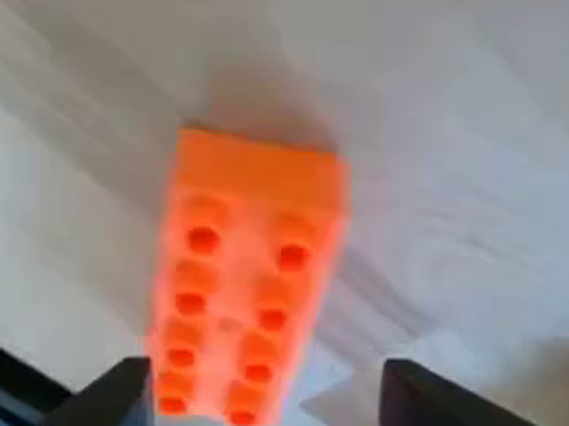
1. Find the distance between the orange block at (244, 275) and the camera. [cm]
It's roughly 14.7 cm from the lens.
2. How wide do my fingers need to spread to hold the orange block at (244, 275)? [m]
About 0.035 m, judging by the image.
